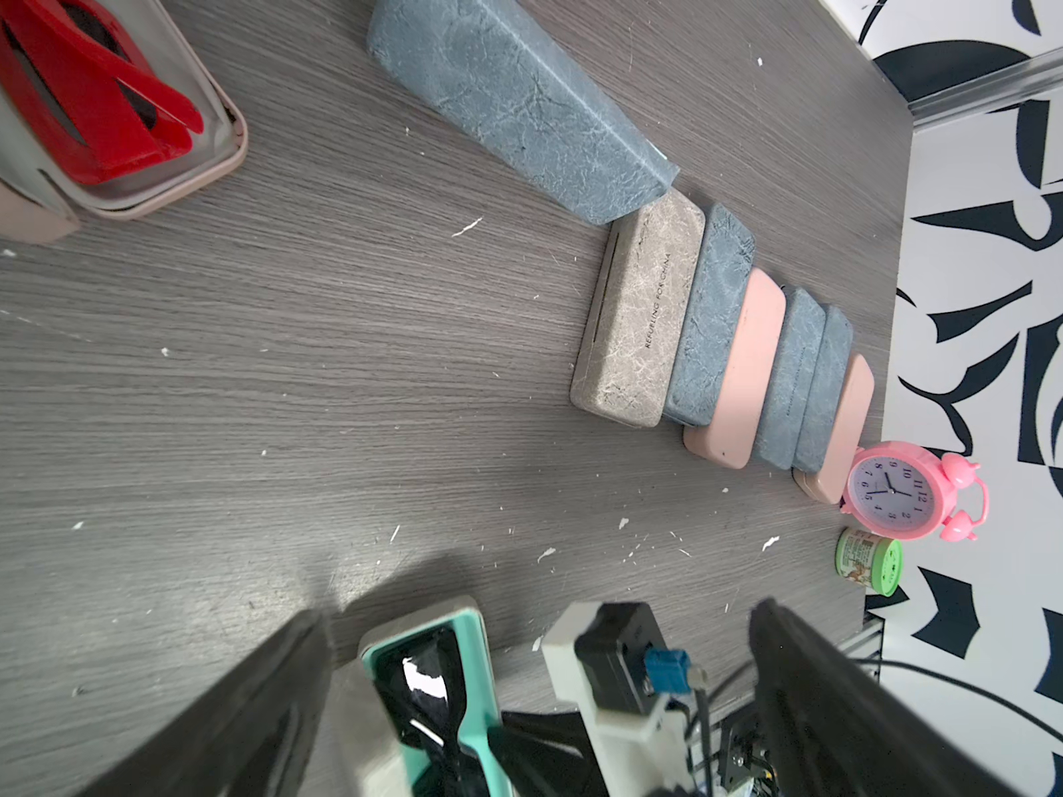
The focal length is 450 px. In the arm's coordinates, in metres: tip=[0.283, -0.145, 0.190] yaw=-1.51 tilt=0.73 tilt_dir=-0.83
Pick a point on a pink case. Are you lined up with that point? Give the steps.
Pink case: pixel (719, 441)
Spot straight below the gripper: (349, 475)
Gap right in the image ≈ 0.286 m
Gap up in the image ≈ -0.006 m (as if seen from straight overhead; perspective puts the point's pixel above the landing spot)
Image right, in the arm's axes = (cos(yaw), sin(yaw)) = (cos(-1.51), sin(-1.51)) = (0.061, -0.998)
Image up, in the arm's axes = (-sin(yaw), cos(yaw)) = (0.998, 0.061)
Move = gap right × image right + gap up × image up = 0.286 × (0.061, -0.998) + (-0.006) × (0.998, 0.061) = (0.011, -0.286) m
Target = tip + move = (0.283, -0.145) + (0.011, -0.286) = (0.294, -0.431) m
Length of the move = √(0.011² + (-0.286)²) = 0.286 m
Lined up (within 0.02 m)? 0.286 ≥ 0.02, so no
